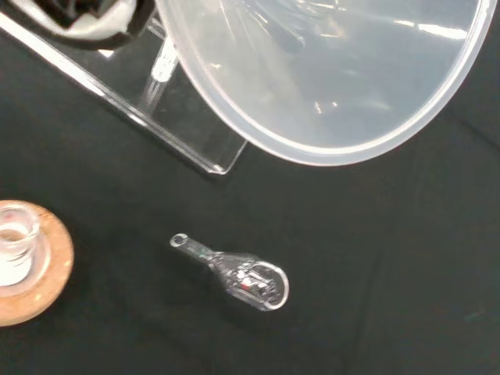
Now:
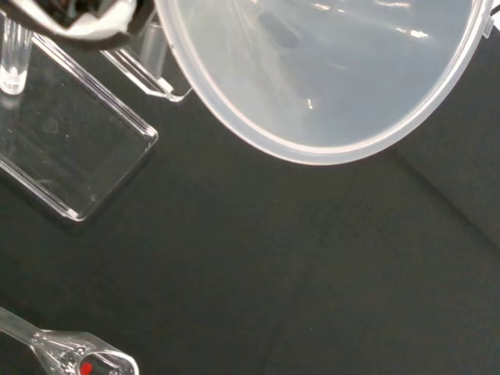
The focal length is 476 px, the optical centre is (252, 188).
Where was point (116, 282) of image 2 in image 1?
[256, 219]
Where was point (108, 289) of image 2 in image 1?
[252, 224]
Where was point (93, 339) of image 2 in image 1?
[252, 256]
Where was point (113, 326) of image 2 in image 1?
[260, 251]
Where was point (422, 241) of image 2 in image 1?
[485, 182]
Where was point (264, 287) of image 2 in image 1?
[364, 222]
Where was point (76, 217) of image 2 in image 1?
[221, 171]
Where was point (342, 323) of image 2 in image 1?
[430, 250]
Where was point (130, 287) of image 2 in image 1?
[267, 223]
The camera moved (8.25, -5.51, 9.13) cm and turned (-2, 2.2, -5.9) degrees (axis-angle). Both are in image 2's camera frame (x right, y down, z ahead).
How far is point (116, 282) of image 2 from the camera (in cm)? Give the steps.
Same point in image 1: (256, 219)
Lens distortion: small
Without the rotation = (256, 219) rotated by (2, -2.2, 5.9) degrees = (235, 202)
Disparity in x = 235 - 116 = 119 px
Pixels from centre = 235 - 252 = -17 px
Depth = (focal length · move right - pixels from centre · move ahead) / disparity = (476 · 8.25 - (-17) · 9.13) / 119 = (3927 - (-155.21)) / 119 = 4082.21 / 119 = 34.3 cm
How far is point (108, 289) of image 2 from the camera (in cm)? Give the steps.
Same point in image 1: (252, 224)
Lens distortion: small
Without the rotation = (252, 224) rotated by (2, -2.2, 5.9) degrees = (231, 206)
Disparity in x = 231 - 108 = 123 px
Pixels from centre = 231 - 252 = -21 px
Depth = (focal length · move right - pixels from centre · move ahead) / disparity = (476 · 8.25 - (-21) · 9.13) / 123 = (3927 - (-191.73)) / 123 = 4118.73 / 123 = 33.5 cm
